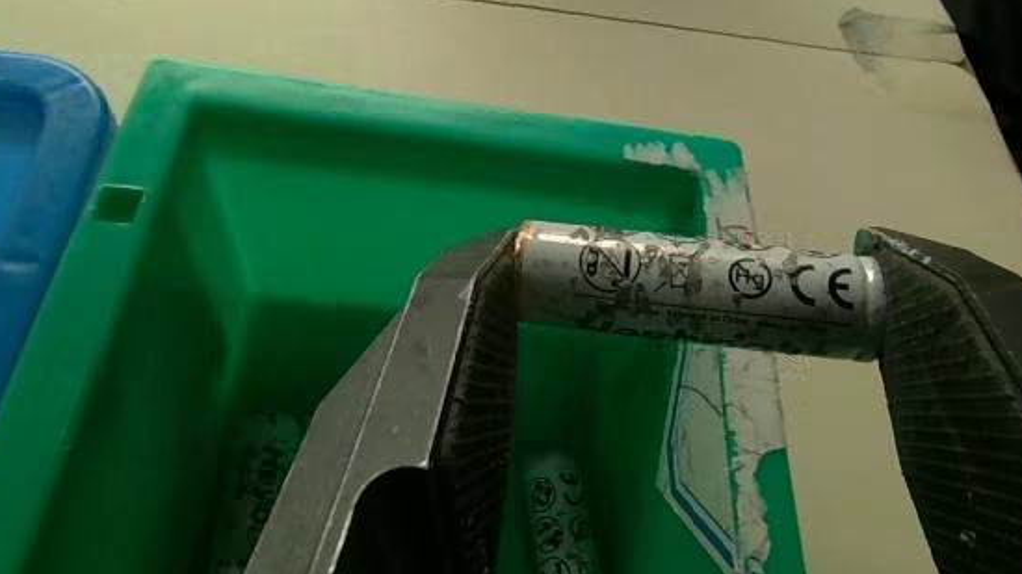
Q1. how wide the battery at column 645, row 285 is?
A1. 0.013 meters

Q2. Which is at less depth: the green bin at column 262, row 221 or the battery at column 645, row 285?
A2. the battery

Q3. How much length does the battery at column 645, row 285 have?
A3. 0.046 meters

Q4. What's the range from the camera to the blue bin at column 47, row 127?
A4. 0.144 meters

